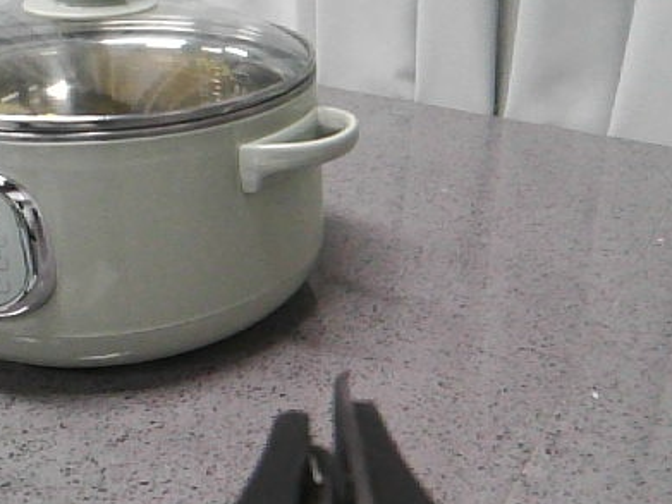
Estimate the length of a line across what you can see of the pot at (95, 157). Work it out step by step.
True span ≈ 21.3 cm
Edges: (7, 9), (206, 343)
Apparent span = √((206 - 7)² + (343 - 9)²) = 389 px
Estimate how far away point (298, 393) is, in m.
0.423
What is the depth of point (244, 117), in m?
0.392
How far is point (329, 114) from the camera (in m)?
0.440
